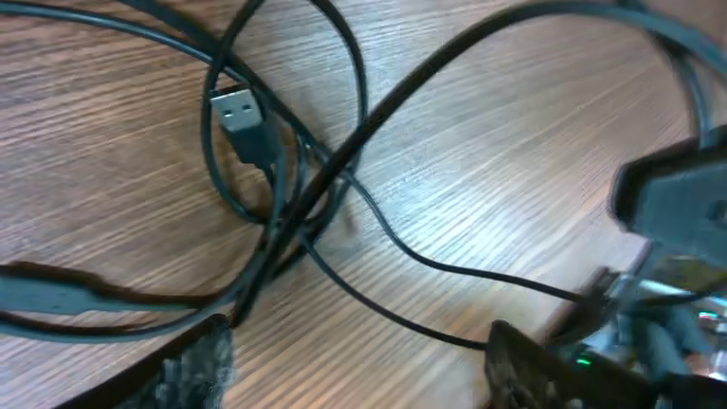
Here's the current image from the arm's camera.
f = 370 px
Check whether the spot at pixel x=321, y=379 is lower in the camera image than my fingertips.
Yes.

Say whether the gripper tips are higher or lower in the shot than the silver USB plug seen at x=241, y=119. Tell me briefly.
The gripper tips are lower in the shot.

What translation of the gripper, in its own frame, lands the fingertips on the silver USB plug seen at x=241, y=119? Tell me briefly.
1.7 inches to the left, 1.7 inches up and 2.3 inches forward in the hand's frame.

